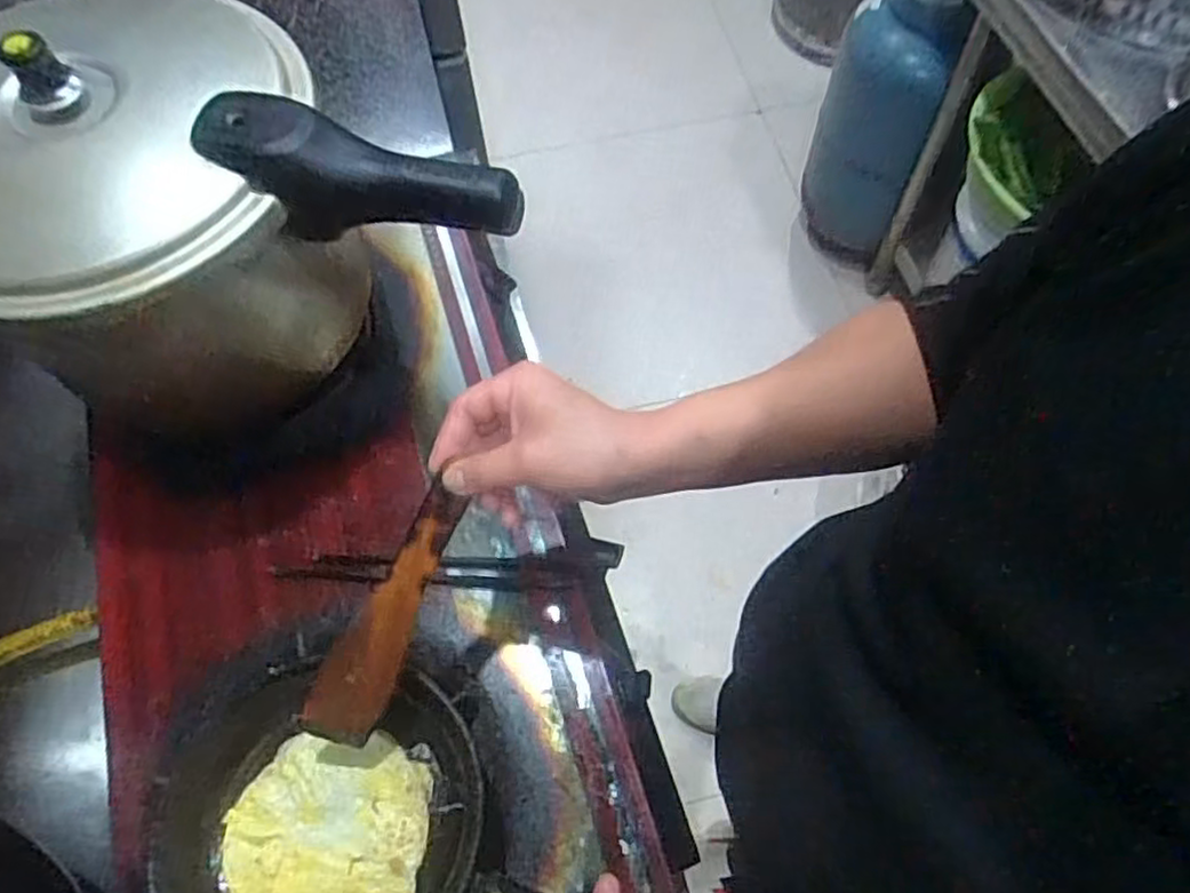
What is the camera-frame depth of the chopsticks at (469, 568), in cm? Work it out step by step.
Edge pixels: (275, 577), (624, 557)
Real size across the view ≈ 29.0 cm
Size in the image = √((624 − 275)² + (577 − 557)²) = 350 px
Focal length ≈ 770 px
Depth = focal length × real size ÷ size in the image = 770 × 29.0 ÷ 350 = 63.8 cm
